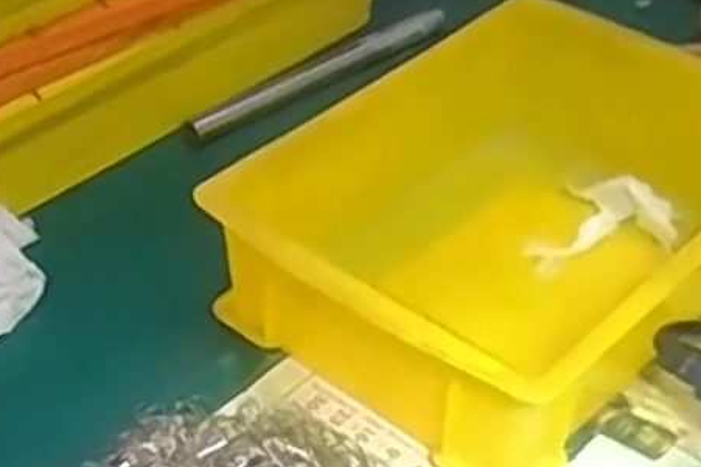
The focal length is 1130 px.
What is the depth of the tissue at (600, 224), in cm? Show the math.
Opposite edges: (523, 250), (677, 215)
True size ≈ 7.7 cm
Size in pixels = √((677 - 523)² + (250 - 215)²) = 158 px
Depth = focal length · true size / size in pixels = 1130 · 7.7 / 158 = 55.1 cm
